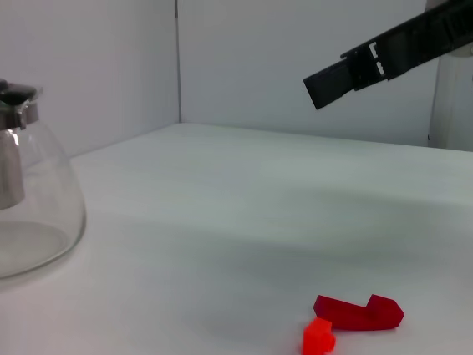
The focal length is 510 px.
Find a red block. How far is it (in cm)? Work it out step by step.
Pixel: (318, 338)
Edges: (303, 338), (335, 340)
Apparent size = sqrt((335 - 303)**2 + (340 - 338)**2) = 32 px
True size ~ 1.7 cm
Depth = focal length * true size / apparent size = 510 * 1.7 / 32 = 27.1 cm
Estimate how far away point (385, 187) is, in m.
0.538
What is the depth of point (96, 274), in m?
0.346
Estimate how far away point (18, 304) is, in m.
0.309
